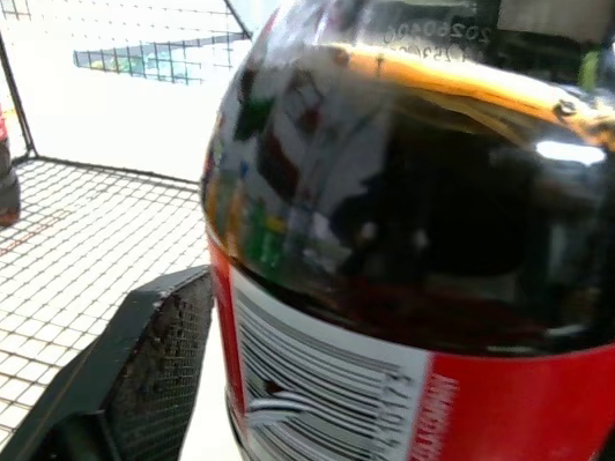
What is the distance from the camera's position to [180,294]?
0.079 m

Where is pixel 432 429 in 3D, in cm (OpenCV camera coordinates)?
(1.5, 2.4, 5.3)

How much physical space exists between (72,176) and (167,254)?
0.160 metres

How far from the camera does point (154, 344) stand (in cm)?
7.0

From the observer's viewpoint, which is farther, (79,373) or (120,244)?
(120,244)

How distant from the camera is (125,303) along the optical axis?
0.072m

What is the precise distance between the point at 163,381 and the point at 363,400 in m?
0.034

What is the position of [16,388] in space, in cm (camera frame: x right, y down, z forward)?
(-14.3, 7.8, 22.7)

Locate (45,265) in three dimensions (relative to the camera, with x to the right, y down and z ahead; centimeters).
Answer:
(-17.4, 2.3, 31.1)

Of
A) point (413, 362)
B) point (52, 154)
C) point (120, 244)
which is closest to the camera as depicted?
point (413, 362)

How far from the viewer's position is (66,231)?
346 millimetres

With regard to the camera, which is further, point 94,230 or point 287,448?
point 94,230

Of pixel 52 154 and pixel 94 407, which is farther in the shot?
pixel 52 154

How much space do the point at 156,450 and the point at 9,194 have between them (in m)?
0.330

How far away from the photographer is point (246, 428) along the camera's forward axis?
69 mm

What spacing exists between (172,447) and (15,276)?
0.912 feet

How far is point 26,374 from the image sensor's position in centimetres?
23.4

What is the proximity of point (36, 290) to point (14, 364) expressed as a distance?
0.062 m

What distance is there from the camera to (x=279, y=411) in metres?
0.062

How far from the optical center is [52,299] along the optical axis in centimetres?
28.2

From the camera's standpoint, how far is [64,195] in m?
0.391

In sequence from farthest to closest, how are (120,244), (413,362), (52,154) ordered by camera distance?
(52,154)
(120,244)
(413,362)
